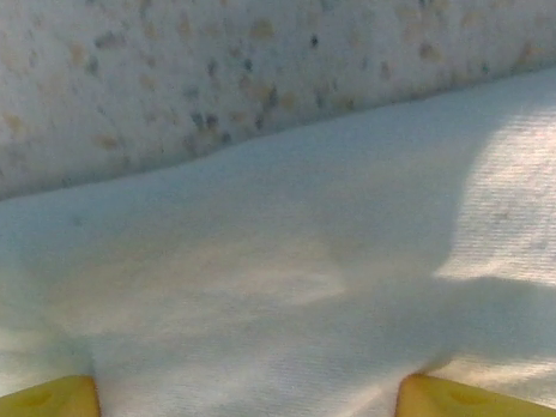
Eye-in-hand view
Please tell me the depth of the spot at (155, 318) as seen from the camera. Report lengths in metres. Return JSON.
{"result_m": 0.090}
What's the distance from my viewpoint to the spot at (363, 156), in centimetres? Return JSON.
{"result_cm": 8.1}
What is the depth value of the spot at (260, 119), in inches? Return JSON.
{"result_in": 3.1}
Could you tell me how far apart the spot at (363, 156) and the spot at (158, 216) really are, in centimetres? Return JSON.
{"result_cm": 3.8}
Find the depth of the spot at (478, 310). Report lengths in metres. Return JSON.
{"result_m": 0.090}
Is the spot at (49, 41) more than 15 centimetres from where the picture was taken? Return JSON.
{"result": false}
